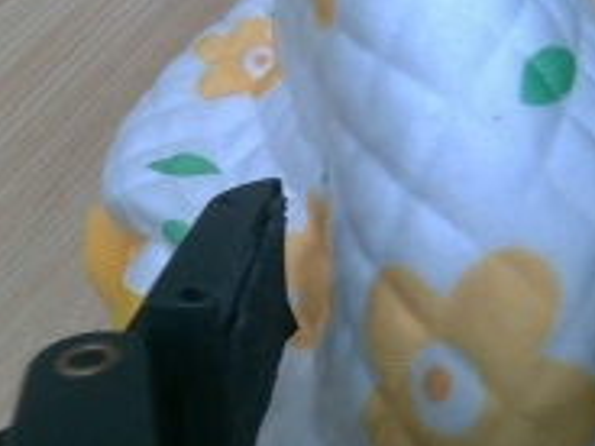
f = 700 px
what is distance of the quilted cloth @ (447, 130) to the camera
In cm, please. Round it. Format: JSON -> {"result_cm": 8}
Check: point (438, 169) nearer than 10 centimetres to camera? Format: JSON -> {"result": true}
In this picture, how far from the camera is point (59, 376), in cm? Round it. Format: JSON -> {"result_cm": 7}
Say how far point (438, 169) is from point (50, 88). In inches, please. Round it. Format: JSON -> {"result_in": 7}
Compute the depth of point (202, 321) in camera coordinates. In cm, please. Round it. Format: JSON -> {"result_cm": 7}
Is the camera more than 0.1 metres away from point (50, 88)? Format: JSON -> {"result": true}
